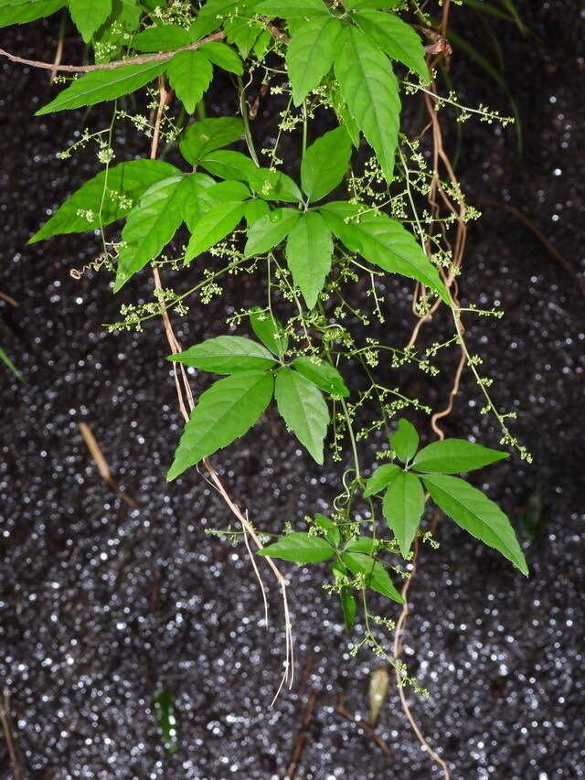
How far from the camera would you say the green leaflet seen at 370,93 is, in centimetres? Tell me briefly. I'd estimate 54.9 centimetres.
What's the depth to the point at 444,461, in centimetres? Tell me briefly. I'd say 63.1 centimetres.
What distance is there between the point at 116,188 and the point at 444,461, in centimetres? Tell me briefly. About 21.8 centimetres, straight-line.
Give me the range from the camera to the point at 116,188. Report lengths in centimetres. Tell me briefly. Around 61.2 centimetres.
